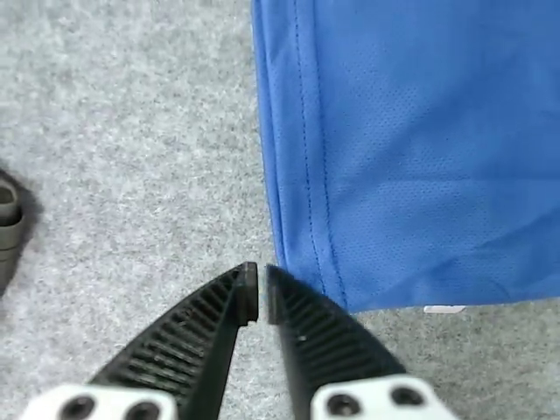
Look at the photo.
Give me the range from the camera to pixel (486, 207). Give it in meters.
Pixel (486, 207) has a depth from the camera of 0.152 meters.

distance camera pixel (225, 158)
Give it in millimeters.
Seen from the camera, pixel (225, 158) lies at a depth of 155 millimeters.

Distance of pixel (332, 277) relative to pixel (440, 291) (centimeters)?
Straight-line distance, pixel (440, 291) to pixel (332, 277): 4.3 centimeters.

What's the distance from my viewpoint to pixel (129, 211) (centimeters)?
Pixel (129, 211) appears at a camera distance of 16.1 centimeters.

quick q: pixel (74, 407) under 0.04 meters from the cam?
No

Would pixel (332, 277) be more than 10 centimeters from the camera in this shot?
Yes

